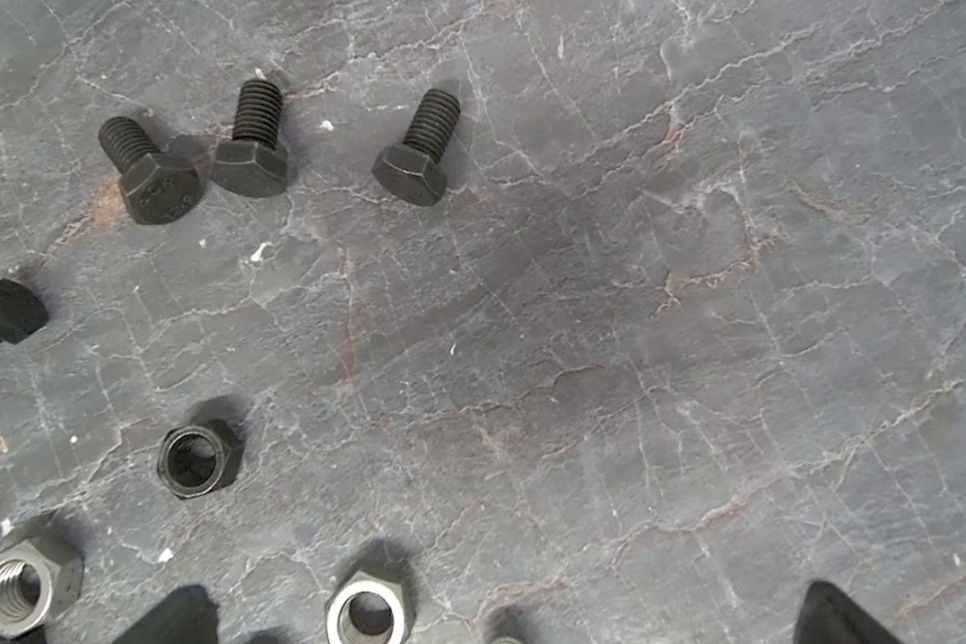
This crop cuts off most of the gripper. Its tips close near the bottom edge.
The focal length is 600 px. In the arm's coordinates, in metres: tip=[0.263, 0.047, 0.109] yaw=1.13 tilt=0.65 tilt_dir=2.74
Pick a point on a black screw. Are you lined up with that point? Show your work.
Black screw: at (248, 167)
Going straight down, the gripper lands at: (507, 513)
Error right in the image ≈ -0.080 m
Error up in the image ≈ 0.101 m
Image right, in the arm's axes = (cos(yaw), sin(yaw)) = (cos(1.13), sin(1.13)) = (0.427, 0.904)
Image up, in the arm's axes = (-sin(yaw), cos(yaw)) = (-0.904, 0.427)
Move = error right × image right + error up × image up = -0.080 × (0.427, 0.904) + 0.101 × (-0.904, 0.427) = (-0.125, -0.029) m
Target = tip + move = (0.263, 0.047) + (-0.125, -0.029) = (0.138, 0.018) m
Distance to move = √((-0.125)² + (-0.029)²) = 0.128 m
Lined up (within 0.02 m)? 0.128 ≥ 0.02, so no
